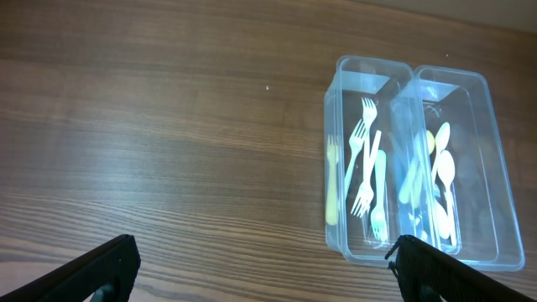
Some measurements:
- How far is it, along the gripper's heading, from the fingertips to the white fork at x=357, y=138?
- Approximately 15.5 inches.
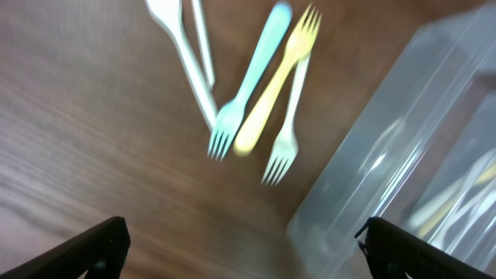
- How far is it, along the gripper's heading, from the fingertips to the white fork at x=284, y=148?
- Approximately 6.6 inches.
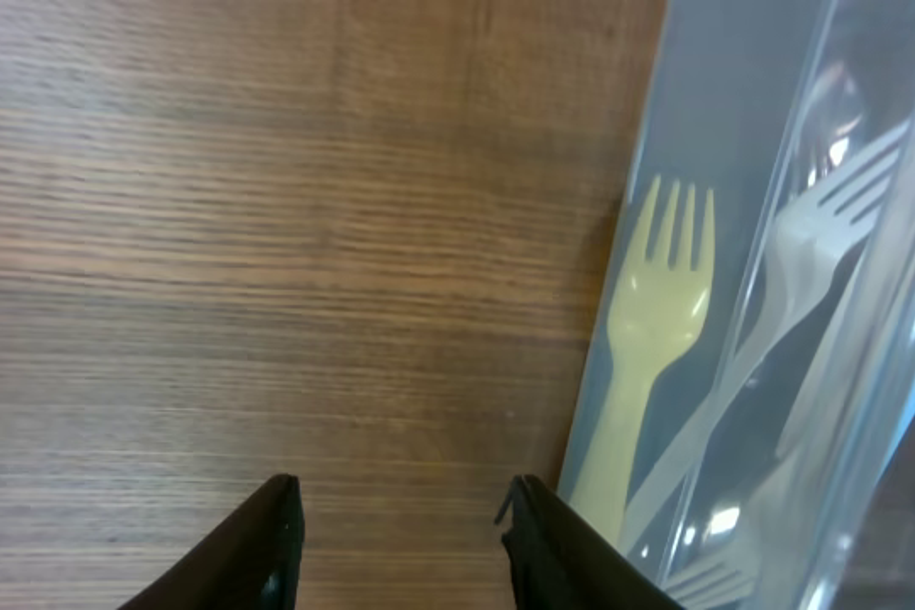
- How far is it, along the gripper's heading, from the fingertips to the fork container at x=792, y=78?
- Approximately 4.0 inches.
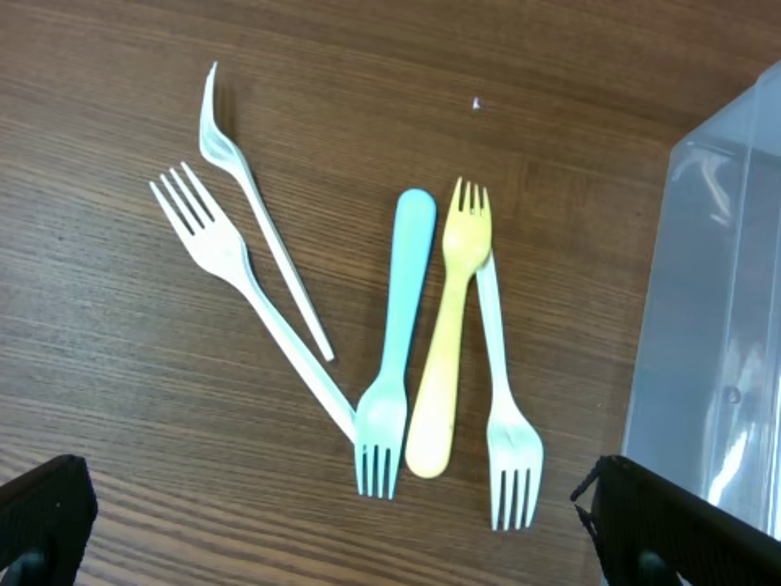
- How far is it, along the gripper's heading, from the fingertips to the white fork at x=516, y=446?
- Approximately 5.2 inches.
